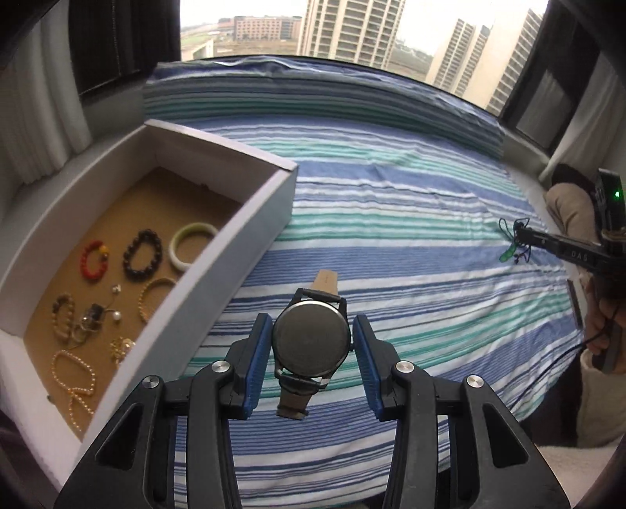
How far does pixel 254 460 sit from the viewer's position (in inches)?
7.10

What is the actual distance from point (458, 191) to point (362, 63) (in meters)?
0.50

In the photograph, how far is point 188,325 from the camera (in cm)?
19.6

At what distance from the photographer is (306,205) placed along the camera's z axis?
37.6 cm

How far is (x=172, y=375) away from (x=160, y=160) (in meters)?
0.37

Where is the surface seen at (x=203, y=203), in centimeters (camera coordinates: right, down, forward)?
(-17.1, -7.9, 34.4)

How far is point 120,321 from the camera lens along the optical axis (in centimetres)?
22.8

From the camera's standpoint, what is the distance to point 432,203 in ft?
1.44

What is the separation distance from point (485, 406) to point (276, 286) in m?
0.26

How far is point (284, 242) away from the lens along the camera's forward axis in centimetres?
33.4

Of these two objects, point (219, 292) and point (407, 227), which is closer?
point (219, 292)

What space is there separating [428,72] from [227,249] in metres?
0.89

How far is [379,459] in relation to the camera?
0.20 metres

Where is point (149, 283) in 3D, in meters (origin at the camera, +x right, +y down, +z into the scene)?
(-0.211, 0.037, 0.258)

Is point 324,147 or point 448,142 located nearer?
point 324,147

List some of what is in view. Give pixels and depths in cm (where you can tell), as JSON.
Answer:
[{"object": "watch", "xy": [311, 341], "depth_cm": 10.7}, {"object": "pendant", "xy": [505, 255], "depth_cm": 40.1}, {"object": "dark bead bracelet", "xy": [143, 254]}, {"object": "white jewelry box", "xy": [219, 282], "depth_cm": 22.3}, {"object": "red bead bracelet", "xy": [94, 260]}, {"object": "pale green bangle", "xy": [194, 245]}]

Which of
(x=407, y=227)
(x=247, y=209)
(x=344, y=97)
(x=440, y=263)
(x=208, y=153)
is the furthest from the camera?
(x=344, y=97)

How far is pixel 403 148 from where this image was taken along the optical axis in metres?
0.54
